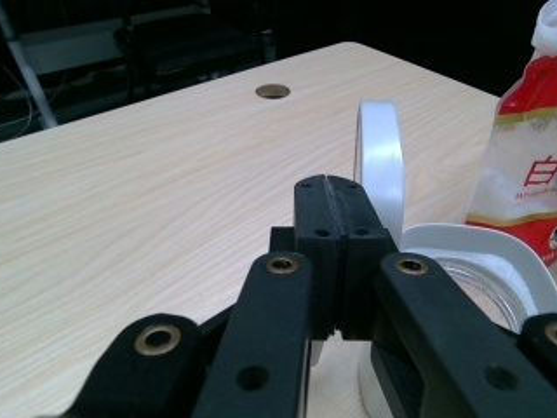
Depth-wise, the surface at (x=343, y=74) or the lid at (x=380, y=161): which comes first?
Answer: the lid at (x=380, y=161)
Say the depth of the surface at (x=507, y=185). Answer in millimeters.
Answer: 229 mm
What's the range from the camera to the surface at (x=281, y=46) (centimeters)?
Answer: 150.6 cm
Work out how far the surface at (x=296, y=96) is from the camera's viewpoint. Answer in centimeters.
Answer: 52.9 cm
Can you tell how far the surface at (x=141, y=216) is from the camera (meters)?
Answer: 0.352 m
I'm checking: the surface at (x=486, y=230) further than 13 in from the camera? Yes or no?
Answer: no
